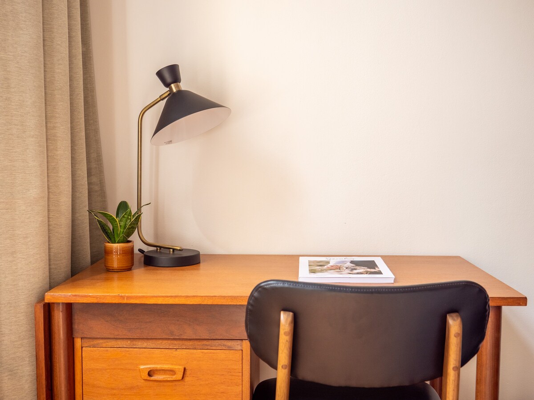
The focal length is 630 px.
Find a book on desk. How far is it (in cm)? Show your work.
Position in the image: (344, 270)
Edges: (298, 268), (392, 274)
Size in pixels = √((392 - 298)² + (274 - 268)²) = 94 px
Actual size ≈ 24.5 cm
Distance = focal length · actual size / size in pixels = 630 · 24.5 / 94 = 164.2 cm
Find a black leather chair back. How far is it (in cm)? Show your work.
Position in the image: (365, 330)
Edges: (247, 330), (484, 327)
Size in pixels = √((484 - 247)² + (330 - 327)²) = 237 px
Actual size ≈ 47.0 cm
Distance = focal length · actual size / size in pixels = 630 · 47.0 / 237 = 124.9 cm
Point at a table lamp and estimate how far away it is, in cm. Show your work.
Position in the image: (171, 131)
Edges: (163, 266), (179, 67)
Size in pixels = √((179 - 163)² + (266 - 67)²) = 200 px
Actual size ≈ 55.3 cm
Distance = focal length · actual size / size in pixels = 630 · 55.3 / 200 = 174.2 cm
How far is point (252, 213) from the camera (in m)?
1.96
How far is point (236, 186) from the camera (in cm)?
195.9
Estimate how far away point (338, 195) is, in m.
1.94
